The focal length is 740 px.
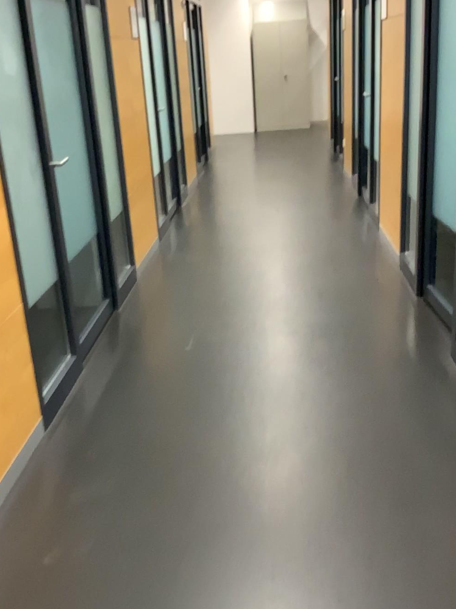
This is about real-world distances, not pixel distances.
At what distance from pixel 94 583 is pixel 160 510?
0.38 metres

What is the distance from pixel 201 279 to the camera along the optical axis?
494 cm

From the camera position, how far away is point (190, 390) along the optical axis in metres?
3.37

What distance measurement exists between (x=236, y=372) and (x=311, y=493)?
1.08 metres

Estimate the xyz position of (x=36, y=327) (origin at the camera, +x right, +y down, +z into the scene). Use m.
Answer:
(-0.79, 0.10, 3.03)

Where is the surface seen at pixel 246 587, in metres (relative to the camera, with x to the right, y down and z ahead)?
(0.05, 0.80, 2.08)

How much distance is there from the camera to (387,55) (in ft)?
16.1

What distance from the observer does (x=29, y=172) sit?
10.3 feet

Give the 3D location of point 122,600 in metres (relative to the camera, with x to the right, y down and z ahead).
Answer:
(-0.30, 0.83, 2.06)

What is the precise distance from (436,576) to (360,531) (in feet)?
0.94

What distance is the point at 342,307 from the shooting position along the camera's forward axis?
4265 mm

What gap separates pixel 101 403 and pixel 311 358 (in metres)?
1.04

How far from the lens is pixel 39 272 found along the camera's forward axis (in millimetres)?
3131

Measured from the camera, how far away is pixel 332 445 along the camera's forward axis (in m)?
2.81

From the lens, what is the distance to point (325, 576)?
82.9 inches

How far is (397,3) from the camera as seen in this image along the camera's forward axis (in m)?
4.68
